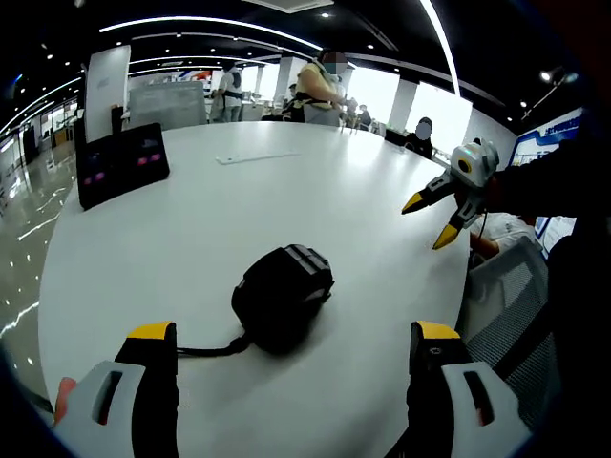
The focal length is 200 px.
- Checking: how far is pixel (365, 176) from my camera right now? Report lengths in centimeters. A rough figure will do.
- Roughly 61 cm
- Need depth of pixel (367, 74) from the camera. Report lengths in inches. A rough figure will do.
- Roughly 172 in
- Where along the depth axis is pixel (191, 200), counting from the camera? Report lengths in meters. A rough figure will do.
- Roughly 0.33 m
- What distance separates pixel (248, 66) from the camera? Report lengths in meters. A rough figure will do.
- Roughly 4.91 m
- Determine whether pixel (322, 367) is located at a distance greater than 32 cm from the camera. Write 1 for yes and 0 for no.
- 0
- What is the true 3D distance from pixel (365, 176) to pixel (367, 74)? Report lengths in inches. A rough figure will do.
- Roughly 241 in
